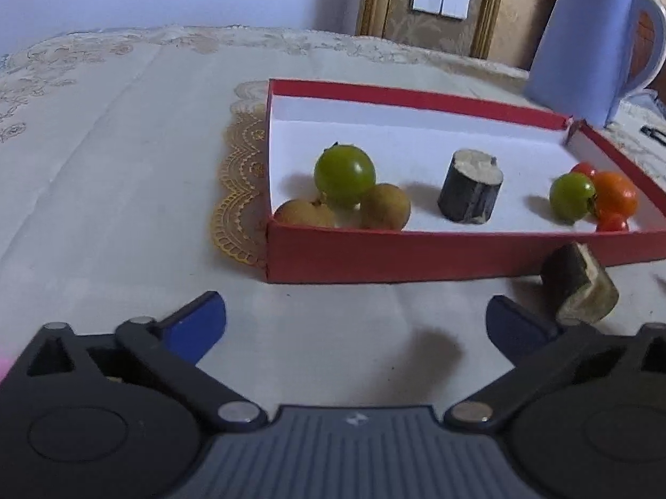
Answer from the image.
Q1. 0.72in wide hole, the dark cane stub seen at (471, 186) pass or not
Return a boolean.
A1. False

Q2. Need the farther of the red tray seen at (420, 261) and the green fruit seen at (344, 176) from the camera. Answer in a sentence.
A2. Of the red tray seen at (420, 261) and the green fruit seen at (344, 176), the more distant from the viewpoint is the green fruit.

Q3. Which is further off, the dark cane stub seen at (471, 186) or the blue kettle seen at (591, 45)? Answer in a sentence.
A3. Comparing how far the dark cane stub seen at (471, 186) and the blue kettle seen at (591, 45) are from the camera, the farther is the blue kettle.

